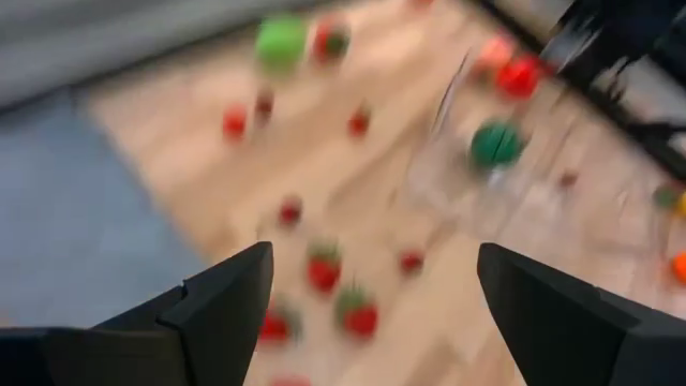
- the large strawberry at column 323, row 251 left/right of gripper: Left
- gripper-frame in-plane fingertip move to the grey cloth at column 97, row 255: 0.196 meters left, 0.074 meters down
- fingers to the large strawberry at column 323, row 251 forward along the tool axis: 0.183 meters
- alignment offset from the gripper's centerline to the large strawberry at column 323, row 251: 0.031 meters left, 0.099 meters down
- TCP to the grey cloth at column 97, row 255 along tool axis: 0.129 meters
